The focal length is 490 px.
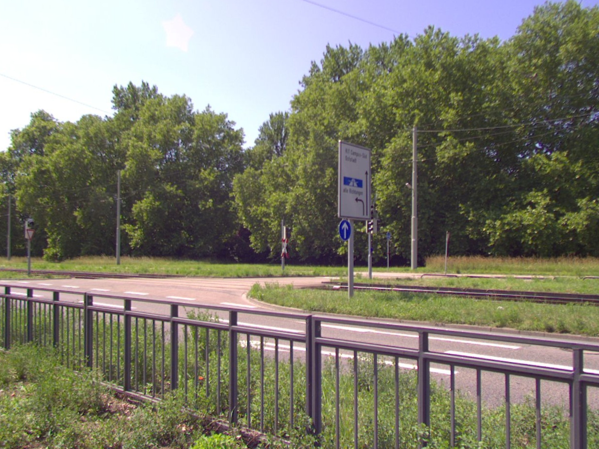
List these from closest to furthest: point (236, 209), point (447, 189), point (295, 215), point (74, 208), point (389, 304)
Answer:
point (389, 304) → point (447, 189) → point (295, 215) → point (236, 209) → point (74, 208)

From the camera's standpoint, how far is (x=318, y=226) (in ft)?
160

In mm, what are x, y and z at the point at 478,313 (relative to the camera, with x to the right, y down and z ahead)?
(4034, 1973, 11127)

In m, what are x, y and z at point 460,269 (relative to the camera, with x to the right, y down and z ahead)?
(11.21, 3.09, 34.42)

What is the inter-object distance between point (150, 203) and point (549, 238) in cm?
4409

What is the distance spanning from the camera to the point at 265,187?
177 feet

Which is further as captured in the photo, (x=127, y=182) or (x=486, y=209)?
(x=127, y=182)

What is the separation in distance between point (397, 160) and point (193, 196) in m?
30.9

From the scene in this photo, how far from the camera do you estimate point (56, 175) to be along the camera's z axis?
219 ft

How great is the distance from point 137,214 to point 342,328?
55453 mm

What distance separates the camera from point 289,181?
185 feet

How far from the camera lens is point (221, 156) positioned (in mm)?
69791

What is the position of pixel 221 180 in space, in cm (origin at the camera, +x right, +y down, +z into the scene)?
(-1050, -572, 6512)

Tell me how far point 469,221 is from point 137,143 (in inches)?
1861

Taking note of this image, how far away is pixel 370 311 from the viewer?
1227cm

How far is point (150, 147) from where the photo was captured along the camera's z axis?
217ft

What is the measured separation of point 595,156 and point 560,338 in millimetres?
38811

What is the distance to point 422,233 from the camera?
139 ft

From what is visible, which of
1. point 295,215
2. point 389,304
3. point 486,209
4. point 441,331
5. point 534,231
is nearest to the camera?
point 441,331

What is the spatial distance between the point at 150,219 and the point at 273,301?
48970 mm

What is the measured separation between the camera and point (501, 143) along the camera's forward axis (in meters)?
43.9

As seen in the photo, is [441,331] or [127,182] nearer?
[441,331]

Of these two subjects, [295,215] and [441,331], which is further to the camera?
[295,215]
